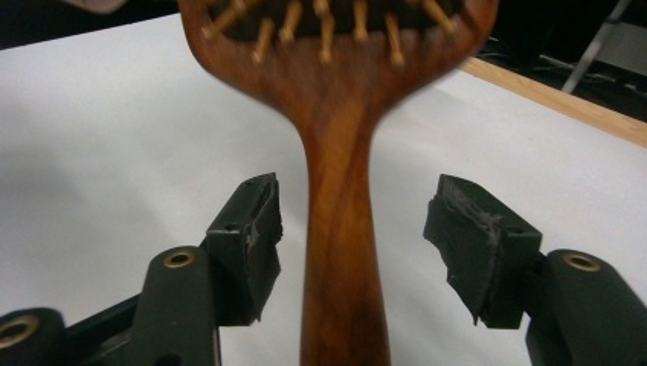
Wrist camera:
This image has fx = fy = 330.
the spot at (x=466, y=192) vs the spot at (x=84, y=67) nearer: The spot at (x=466, y=192)
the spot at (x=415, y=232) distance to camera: 23.4 cm
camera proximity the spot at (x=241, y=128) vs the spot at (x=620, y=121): The spot at (x=241, y=128)
